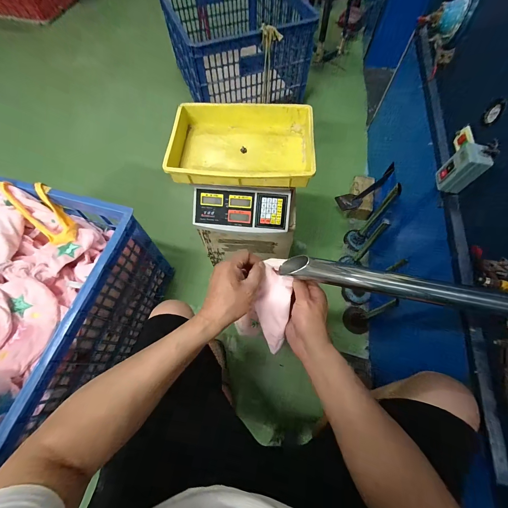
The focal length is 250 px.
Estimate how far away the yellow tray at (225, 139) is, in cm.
63.9
